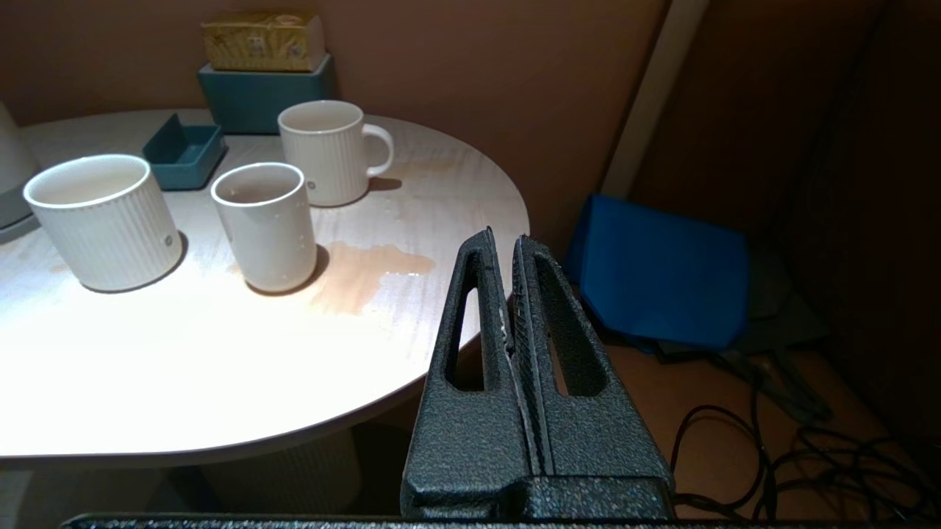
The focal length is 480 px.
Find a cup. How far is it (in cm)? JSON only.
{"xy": [312, 153], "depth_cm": 51.4}
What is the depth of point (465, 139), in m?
0.85
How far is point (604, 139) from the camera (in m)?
0.87
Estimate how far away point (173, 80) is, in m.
0.75
